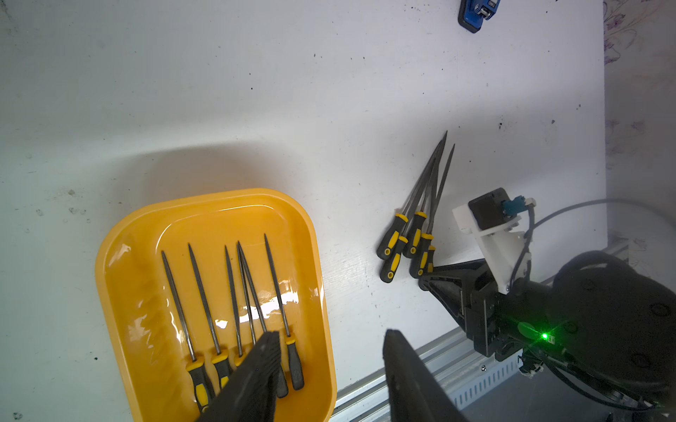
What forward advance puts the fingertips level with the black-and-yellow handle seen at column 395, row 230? 20.6 centimeters.
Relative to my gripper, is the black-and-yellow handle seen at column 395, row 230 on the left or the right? Right, as far as I can tell.
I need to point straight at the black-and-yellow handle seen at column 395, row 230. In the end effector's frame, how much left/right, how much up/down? Shift 8.2 centimeters to the right and 7.9 centimeters down.
